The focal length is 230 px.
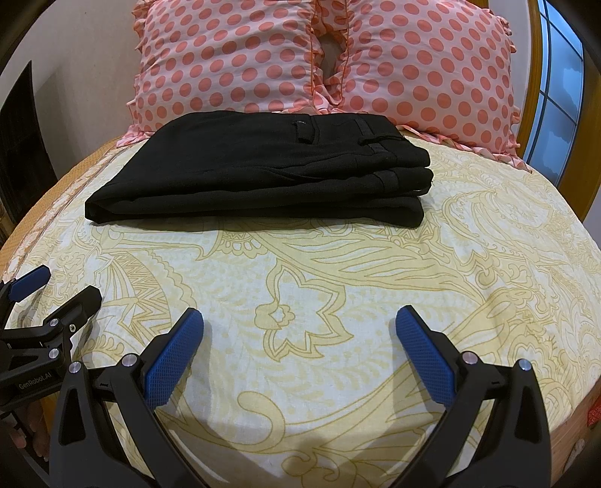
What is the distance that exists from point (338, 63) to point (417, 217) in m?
0.410

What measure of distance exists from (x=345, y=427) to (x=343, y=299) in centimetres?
6.8

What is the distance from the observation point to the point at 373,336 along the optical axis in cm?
10.6

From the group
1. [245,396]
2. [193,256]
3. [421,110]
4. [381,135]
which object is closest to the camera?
[245,396]

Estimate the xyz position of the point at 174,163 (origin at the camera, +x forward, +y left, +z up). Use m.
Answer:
(0.196, 0.126, 0.082)

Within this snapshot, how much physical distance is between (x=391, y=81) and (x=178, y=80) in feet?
1.285

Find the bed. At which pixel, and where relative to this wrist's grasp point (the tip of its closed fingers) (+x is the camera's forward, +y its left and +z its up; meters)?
[337,300], offset (-0.007, -0.019, 0.006)

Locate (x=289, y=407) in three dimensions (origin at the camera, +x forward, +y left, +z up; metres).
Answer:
(0.082, 0.005, -0.070)

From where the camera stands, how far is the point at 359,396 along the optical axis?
0.085m

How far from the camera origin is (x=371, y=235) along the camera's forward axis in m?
0.159

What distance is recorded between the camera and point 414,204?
0.520ft

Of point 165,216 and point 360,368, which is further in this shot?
point 165,216

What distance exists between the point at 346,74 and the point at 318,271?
16.15 inches

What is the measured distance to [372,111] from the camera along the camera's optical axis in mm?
344

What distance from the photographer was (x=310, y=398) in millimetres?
86

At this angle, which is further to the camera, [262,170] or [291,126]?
[291,126]

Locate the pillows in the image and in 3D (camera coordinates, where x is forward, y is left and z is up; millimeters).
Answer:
(233, 56), at (298, 121, 336)

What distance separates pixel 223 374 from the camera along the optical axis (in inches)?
3.63

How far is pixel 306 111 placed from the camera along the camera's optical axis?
33.5cm
